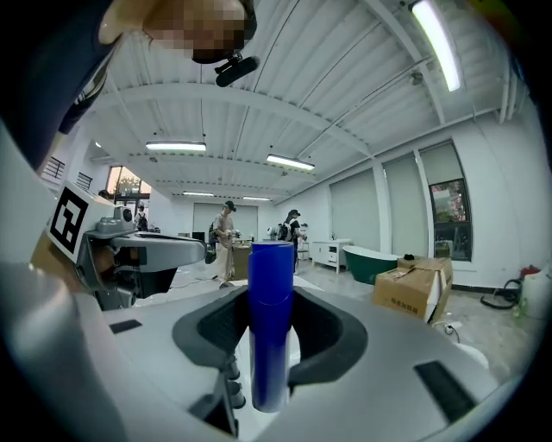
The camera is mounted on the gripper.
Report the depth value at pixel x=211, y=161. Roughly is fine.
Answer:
The camera is 9 ft from pixel x=211, y=161.
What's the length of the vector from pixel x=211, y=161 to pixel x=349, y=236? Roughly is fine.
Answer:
Roughly 14 ft in a straight line.
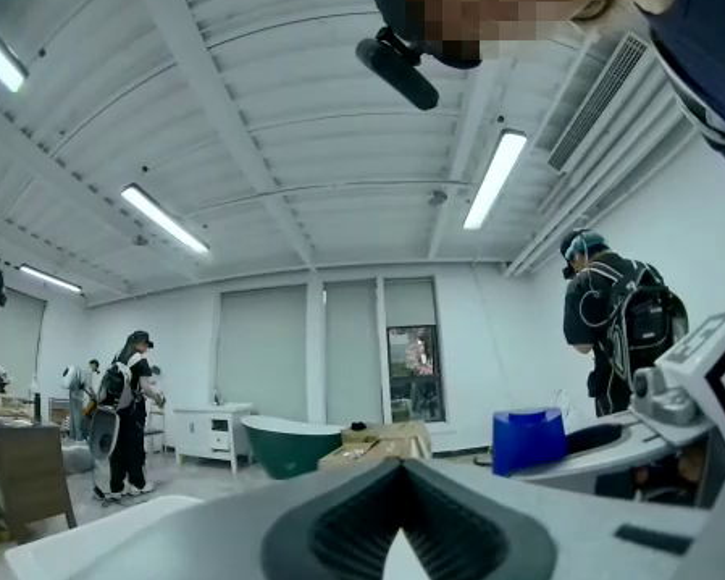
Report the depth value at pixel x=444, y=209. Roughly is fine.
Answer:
The camera is 8 ft from pixel x=444, y=209.
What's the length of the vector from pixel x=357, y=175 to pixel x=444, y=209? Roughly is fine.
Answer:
Roughly 3 ft in a straight line.
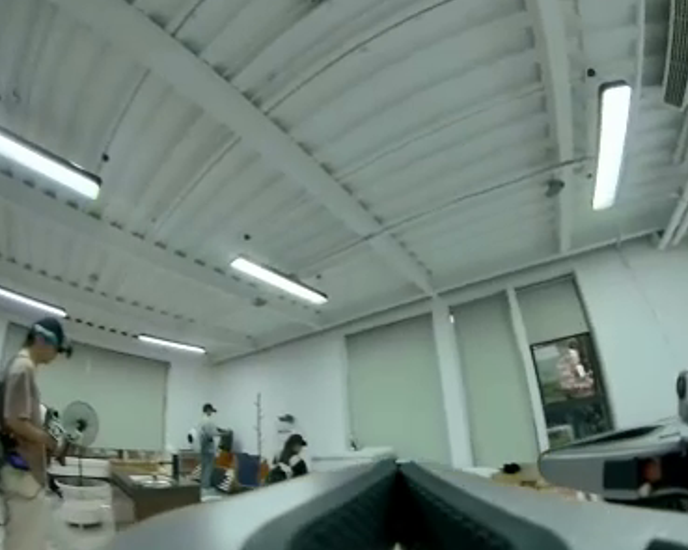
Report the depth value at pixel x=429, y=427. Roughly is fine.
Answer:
The camera is 10 ft from pixel x=429, y=427.
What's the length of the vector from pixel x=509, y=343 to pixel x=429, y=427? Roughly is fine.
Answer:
Roughly 5 ft in a straight line.
